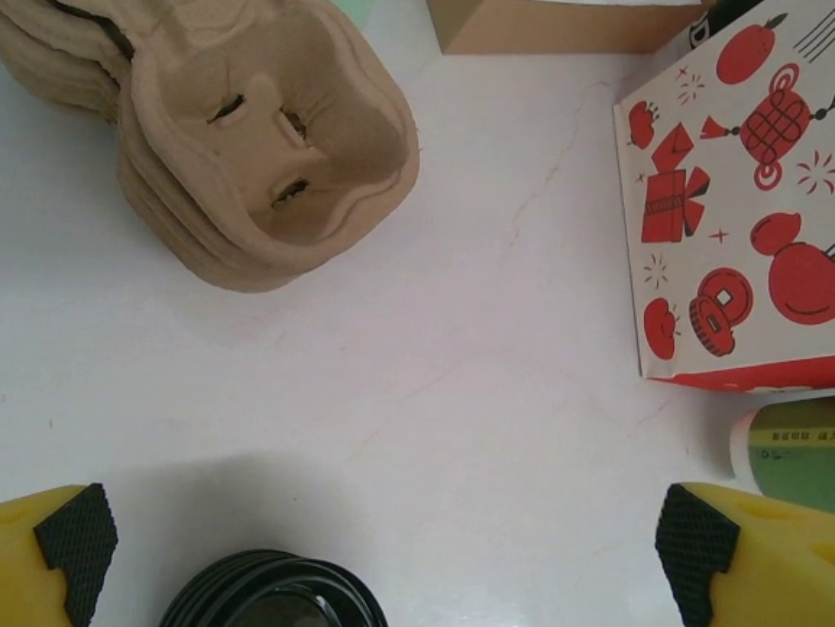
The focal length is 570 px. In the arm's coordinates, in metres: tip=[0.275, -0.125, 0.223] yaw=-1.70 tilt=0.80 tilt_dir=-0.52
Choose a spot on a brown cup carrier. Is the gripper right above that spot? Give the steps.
Brown cup carrier: pixel (266, 152)
Going straight down, the gripper lands at: (230, 478)
Offset right in the picture ~ 0.002 m
Offset up in the picture ~ 0.143 m
Picture right, in the arm's axes = (cos(yaw), sin(yaw)) = (cos(-1.70), sin(-1.70)) = (-0.129, -0.992)
Picture up, in the arm's axes = (-sin(yaw), cos(yaw)) = (0.992, -0.129)
Move = offset right * picture right + offset up * picture up = 0.002 * (-0.129, -0.992) + 0.143 * (0.992, -0.129) = (0.142, -0.020) m
Target = tip + move = (0.275, -0.125) + (0.142, -0.020) = (0.417, -0.145) m
Length of the move = sqrt(0.142**2 + (-0.020)**2) = 0.143 m
Lined up (within 0.02 m)? 0.143 >= 0.02, so no
